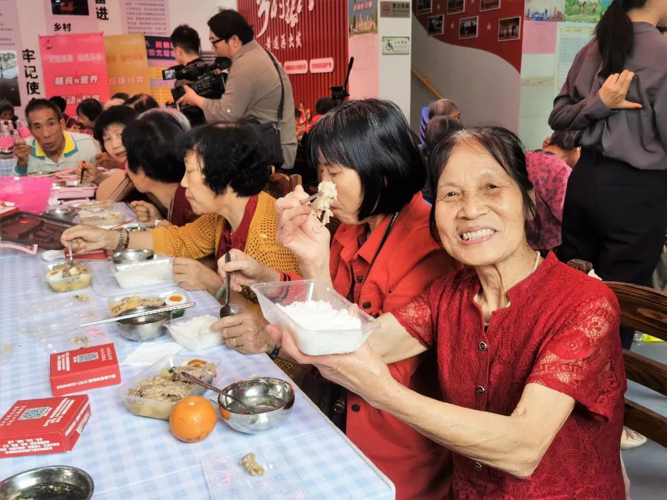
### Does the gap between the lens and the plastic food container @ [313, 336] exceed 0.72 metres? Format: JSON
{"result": true}

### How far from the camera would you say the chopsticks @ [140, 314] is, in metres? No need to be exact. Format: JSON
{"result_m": 1.5}

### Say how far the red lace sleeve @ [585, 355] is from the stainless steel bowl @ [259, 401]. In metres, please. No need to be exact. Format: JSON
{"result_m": 0.5}

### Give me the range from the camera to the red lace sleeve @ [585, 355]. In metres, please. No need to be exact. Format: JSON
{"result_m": 1.2}

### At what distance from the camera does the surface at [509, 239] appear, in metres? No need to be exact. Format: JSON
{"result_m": 1.3}

